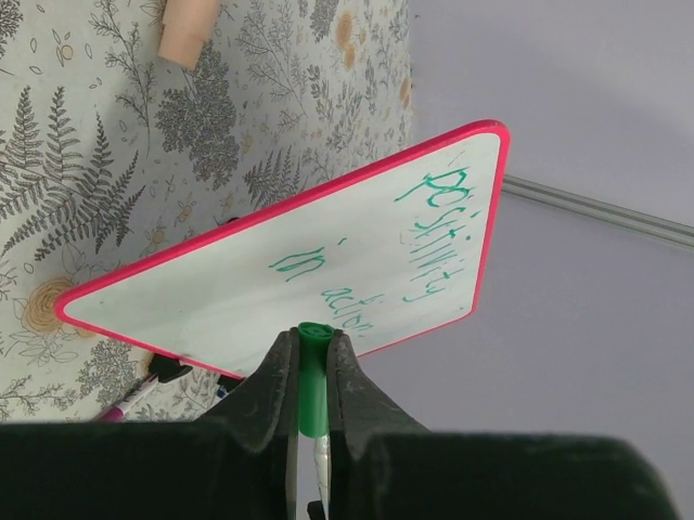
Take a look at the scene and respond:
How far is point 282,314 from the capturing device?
40.6cm

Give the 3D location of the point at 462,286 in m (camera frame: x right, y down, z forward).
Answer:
(0.121, 0.028, 0.502)

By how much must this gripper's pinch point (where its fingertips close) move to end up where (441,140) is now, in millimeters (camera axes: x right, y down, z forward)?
(64, -86, 112)

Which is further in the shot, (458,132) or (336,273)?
(336,273)

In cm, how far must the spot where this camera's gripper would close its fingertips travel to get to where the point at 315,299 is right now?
25.1

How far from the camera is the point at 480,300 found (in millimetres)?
937

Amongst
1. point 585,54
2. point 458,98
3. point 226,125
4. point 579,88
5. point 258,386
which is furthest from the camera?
point 458,98

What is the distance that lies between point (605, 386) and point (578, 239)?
0.931 feet

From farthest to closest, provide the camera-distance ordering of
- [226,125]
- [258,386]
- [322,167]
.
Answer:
[322,167] → [226,125] → [258,386]

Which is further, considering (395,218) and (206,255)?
(395,218)

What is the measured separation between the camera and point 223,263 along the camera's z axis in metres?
0.292

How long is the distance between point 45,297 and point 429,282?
1.065ft

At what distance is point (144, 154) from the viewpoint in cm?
32.7

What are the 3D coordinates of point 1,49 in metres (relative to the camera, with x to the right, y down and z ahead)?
(-0.171, -0.104, 0.218)

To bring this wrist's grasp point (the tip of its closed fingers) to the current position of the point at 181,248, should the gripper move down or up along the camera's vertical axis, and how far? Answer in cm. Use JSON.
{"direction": "up", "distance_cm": 2.7}

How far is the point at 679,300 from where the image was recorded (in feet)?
2.905

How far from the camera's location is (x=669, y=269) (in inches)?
35.75

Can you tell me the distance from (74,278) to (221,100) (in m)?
0.185

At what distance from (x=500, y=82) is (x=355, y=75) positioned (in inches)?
11.78

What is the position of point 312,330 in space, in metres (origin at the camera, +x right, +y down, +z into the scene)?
(-0.009, 0.019, 0.124)

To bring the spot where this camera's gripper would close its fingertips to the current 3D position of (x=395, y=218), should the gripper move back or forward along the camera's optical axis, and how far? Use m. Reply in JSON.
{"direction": "forward", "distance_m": 0.167}

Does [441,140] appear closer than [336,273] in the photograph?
Yes

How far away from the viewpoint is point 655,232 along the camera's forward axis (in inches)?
35.70

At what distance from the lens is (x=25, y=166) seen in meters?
0.249

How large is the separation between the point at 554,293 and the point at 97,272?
83.5 cm

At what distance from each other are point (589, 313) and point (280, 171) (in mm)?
681

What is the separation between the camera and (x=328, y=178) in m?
0.648
